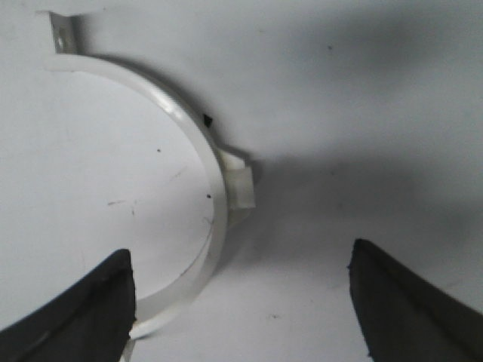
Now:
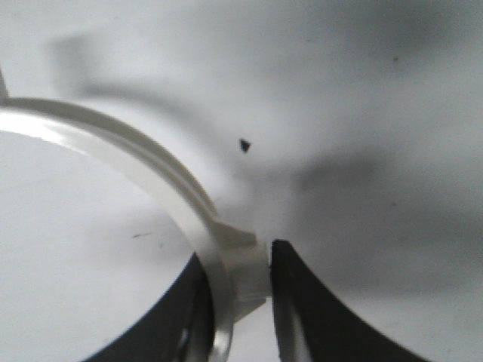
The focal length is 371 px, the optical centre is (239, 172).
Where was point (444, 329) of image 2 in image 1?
hidden
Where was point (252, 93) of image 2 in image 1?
[213, 75]
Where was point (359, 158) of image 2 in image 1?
[306, 133]
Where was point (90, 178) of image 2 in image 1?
[70, 149]
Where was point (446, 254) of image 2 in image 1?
[383, 219]
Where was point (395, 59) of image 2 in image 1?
[333, 48]
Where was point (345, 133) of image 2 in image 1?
[293, 111]
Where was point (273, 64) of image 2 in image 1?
[231, 50]
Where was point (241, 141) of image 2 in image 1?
[204, 115]
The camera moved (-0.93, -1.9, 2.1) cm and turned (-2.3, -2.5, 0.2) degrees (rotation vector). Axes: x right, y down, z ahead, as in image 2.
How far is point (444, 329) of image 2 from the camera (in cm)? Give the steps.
Same point in image 1: hidden, so can't triangulate
Depth by eye ≈ 16.5 cm
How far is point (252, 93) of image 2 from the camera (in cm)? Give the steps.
Same point in image 1: (213, 75)
Lens distortion: small
Corrected for the turn = (213, 75) rotated by (2.3, 2.5, -0.2) degrees = (229, 59)
Shift in y = 59 − 93 = -34 px
Pixels from centre = 59 − 172 = -113 px
Depth = (focal length × move down − pixels from centre × move ahead) ÷ shift = (371 × (-1.9) − (-113) × 2.1) ÷ (-34) = (-704.9 − (-237.3)) ÷ (-34) = -467.6 ÷ (-34) = 13.8 cm
